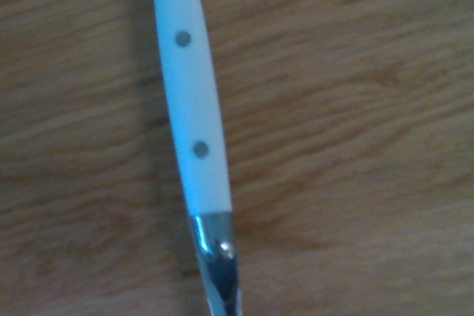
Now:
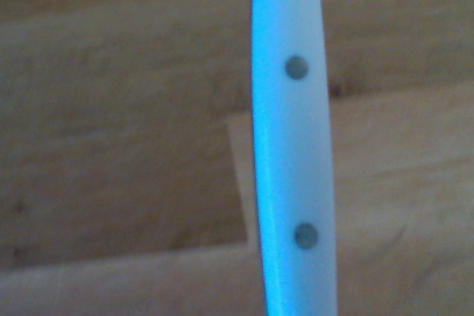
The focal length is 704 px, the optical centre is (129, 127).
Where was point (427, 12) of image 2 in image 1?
out of view
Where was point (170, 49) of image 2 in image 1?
out of view
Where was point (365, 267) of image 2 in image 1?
out of view
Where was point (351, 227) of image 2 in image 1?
out of view
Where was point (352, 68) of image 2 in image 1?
out of view
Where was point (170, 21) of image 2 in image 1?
out of view
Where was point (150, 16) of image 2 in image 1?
out of view
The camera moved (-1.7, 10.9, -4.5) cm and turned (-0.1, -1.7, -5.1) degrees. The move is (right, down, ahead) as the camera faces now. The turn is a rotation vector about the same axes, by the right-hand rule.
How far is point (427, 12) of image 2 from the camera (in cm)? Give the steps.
In image 1: out of view, so can't triangulate
Estimated depth ≈ 25.9 cm
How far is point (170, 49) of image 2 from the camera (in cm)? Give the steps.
In image 1: out of view, so can't triangulate
Estimated depth ≈ 26.8 cm
